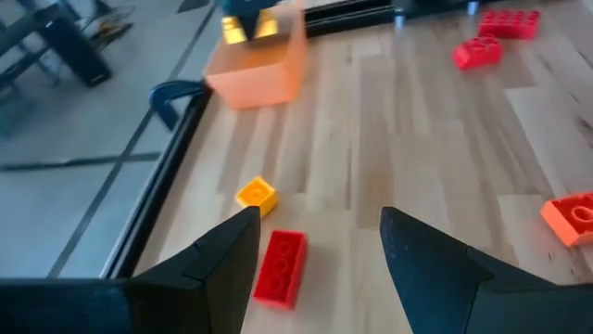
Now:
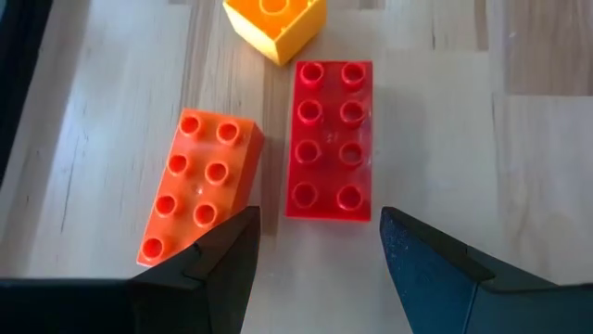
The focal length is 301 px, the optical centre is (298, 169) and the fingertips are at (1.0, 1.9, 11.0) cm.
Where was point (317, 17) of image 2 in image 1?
[275, 198]
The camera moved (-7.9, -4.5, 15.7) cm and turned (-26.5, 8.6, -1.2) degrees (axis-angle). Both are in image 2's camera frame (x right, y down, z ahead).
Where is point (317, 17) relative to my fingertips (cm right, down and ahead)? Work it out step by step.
In image 1: (275, 198)
Lens distortion: small
Corrected for the turn = (275, 198) rotated by (26.5, -8.6, 1.2) degrees = (226, 51)
Shift in x = 226 - 317 = -91 px
Pixels from centre = 226 - 298 = -72 px
Depth = (focal length * move right - pixels from centre * move ahead) / shift = (301 * (-7.9) - (-72) * 15.7) / (-91) = (-2377.9 - (-1130.4)) / (-91) = -1247.5 / (-91) = 13.7 cm
Right of the camera = (x - centre x) * depth / focal length = (317 - 298) * 13.7 / 301 = 0.9 cm
Down from the camera = (y - centre y) * depth / focal length = (17 - 169) * 13.7 / 301 = -6.9 cm
Offset = (right, down, depth) - fingertips = (0.9, -6.9, 13.7) - (1.0, 1.9, 11.0) = (-0.1, -8.8, 2.7) cm
Is that point where the fingertips would close? no
